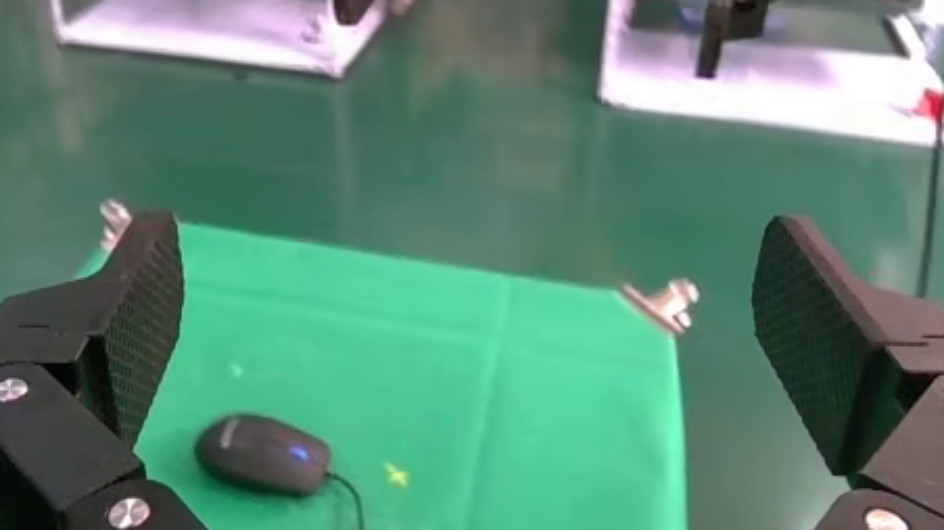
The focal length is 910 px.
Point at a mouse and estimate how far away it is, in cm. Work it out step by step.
Location: (260, 455)
Endpoints: (200, 438), (329, 471)
Apparent size = sqrt((329 - 200)^2 + (471 - 438)^2) = 133 px
Actual size: about 9.7 cm
Distance = focal length * actual size / apparent size = 910 * 9.7 / 133 = 66.4 cm
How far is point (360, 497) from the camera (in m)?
0.646
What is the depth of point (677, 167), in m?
2.078
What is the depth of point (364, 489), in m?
0.650
